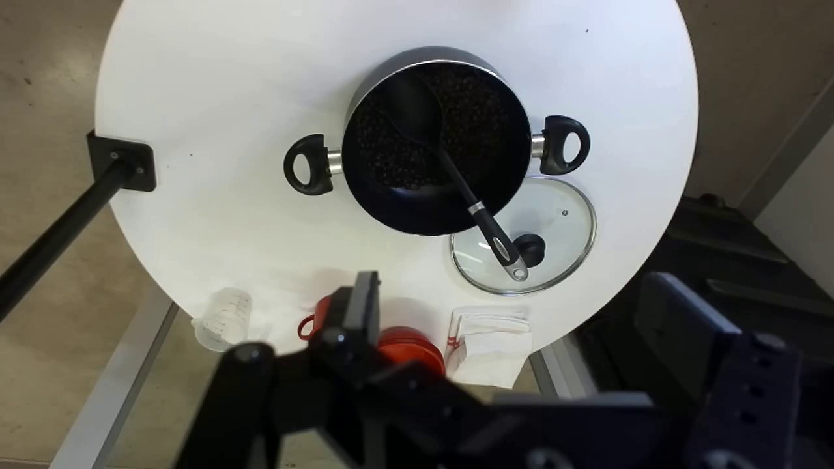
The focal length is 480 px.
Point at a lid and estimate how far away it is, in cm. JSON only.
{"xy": [545, 219], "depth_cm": 78.7}
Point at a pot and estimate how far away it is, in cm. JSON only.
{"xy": [421, 207], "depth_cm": 73.8}
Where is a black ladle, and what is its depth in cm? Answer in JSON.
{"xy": [412, 105], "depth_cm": 65.7}
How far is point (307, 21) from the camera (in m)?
0.602
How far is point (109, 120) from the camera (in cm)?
65.6
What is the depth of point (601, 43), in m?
0.637
